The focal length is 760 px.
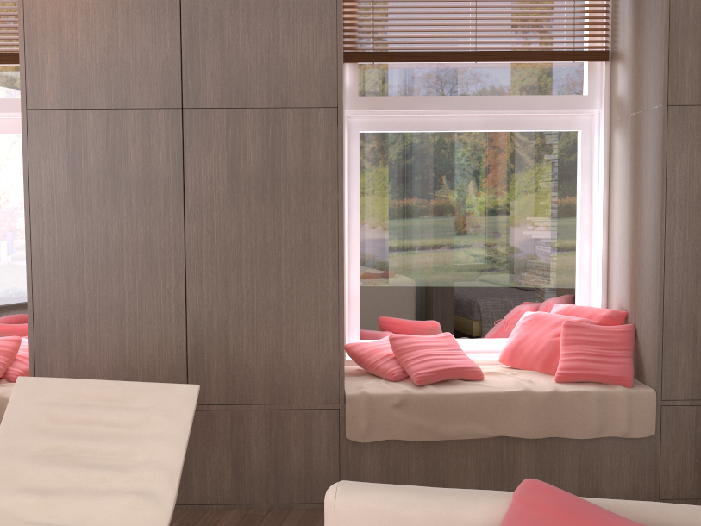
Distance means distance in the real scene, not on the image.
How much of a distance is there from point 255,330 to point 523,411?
4.12 ft

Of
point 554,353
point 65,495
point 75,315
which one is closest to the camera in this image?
point 65,495

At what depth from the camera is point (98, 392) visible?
103 inches

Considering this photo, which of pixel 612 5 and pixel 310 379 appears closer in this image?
pixel 310 379

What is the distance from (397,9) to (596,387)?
213 centimetres

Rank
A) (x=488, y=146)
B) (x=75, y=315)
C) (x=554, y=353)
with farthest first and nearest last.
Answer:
(x=488, y=146)
(x=554, y=353)
(x=75, y=315)

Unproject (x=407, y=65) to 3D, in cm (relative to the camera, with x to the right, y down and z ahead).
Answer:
(30, -103, 401)

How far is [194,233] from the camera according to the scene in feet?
11.0

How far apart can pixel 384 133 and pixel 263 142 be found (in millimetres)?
942

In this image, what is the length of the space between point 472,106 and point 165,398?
2302 mm

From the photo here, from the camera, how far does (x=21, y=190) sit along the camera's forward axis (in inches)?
158

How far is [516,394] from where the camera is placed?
3.47 m

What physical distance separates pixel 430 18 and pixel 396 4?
0.21 meters

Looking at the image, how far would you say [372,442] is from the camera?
346cm

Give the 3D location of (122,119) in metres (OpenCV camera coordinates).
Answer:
(-1.00, -0.63, 3.31)

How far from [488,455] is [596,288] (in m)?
1.20

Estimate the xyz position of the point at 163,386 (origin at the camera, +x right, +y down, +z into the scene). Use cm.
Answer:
(-64, 42, 260)

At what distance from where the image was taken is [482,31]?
3.93 metres

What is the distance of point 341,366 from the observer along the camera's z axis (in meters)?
3.43

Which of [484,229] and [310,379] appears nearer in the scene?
[310,379]

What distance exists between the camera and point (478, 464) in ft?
11.4

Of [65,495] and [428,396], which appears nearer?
[65,495]

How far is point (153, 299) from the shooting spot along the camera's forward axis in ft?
11.1
